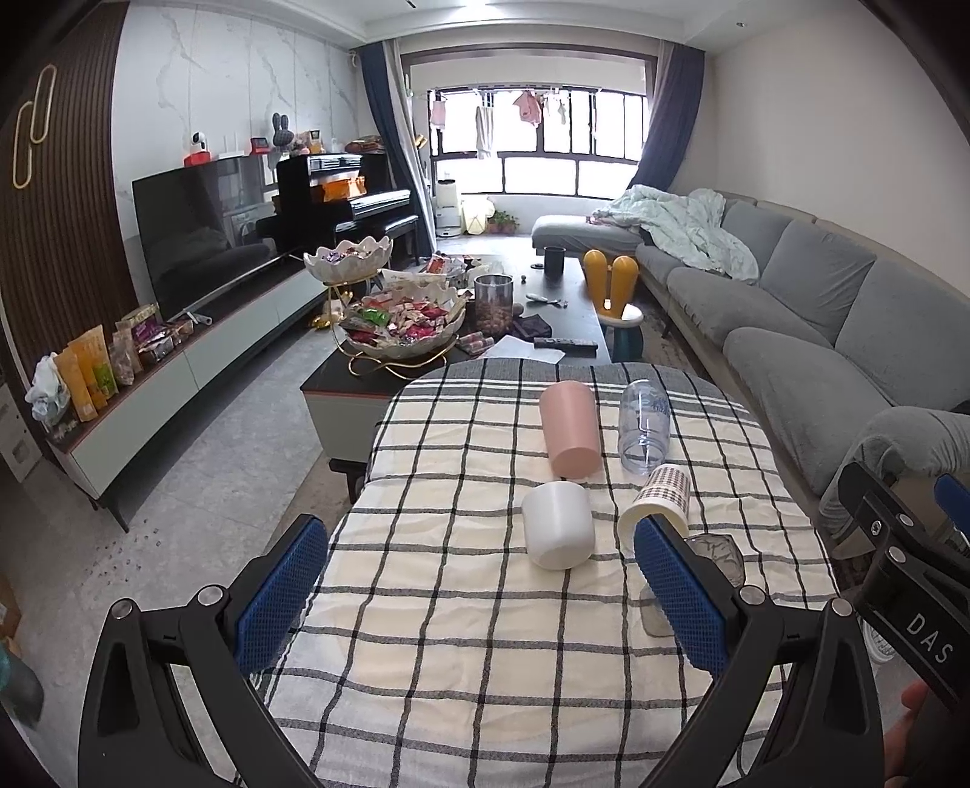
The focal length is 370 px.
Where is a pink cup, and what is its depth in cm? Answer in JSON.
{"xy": [568, 430], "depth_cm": 41.8}
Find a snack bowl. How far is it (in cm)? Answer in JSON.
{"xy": [403, 330], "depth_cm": 77.5}
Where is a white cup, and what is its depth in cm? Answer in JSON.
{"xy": [557, 524], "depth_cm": 31.6}
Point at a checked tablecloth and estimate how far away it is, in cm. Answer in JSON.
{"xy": [449, 644], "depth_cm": 27.5}
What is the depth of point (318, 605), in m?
0.299
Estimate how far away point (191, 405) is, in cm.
122.2
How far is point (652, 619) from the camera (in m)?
0.269
